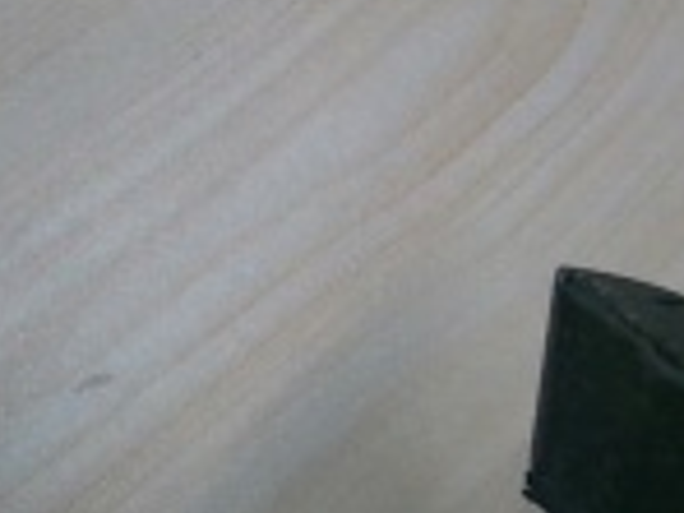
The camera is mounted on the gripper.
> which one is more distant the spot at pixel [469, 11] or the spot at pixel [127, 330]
The spot at pixel [469, 11].
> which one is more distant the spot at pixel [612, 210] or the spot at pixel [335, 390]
The spot at pixel [612, 210].
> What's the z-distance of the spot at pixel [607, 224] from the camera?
145 millimetres.
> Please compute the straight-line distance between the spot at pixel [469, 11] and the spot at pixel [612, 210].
36 millimetres.
